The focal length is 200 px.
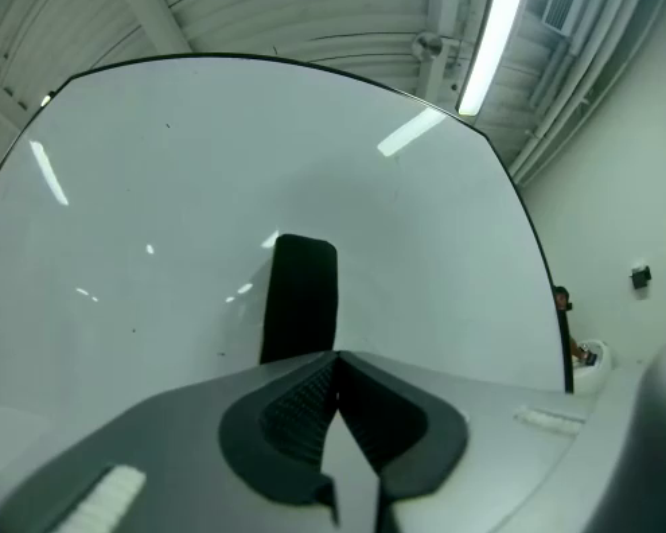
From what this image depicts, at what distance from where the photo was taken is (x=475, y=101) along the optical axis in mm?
1014

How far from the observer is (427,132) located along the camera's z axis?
336mm

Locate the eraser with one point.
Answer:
(300, 295)

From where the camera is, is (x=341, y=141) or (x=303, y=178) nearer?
(x=303, y=178)

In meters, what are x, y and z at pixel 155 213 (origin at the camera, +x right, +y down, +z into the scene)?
(-0.166, -0.047, 0.152)

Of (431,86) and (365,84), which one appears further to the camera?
(431,86)

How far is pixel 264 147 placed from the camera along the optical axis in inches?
8.23

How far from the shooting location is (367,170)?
9.72 inches

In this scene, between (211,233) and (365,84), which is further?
(365,84)

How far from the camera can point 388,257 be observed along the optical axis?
0.701ft

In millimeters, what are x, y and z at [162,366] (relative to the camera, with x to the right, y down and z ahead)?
(-131, 78, 122)

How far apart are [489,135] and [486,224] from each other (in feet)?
7.417

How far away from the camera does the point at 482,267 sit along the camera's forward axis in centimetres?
26.3

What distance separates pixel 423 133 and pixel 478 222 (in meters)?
0.202

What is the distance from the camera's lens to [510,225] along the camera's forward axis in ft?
1.091

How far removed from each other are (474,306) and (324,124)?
0.325m

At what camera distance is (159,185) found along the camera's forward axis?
15.9 cm

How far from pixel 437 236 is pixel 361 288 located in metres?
0.140
